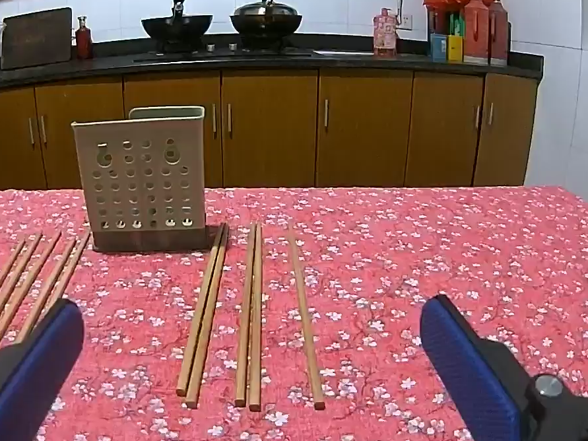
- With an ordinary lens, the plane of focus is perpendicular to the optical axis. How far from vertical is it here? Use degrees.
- 26 degrees.
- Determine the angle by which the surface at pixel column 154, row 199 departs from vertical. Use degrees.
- 2 degrees.
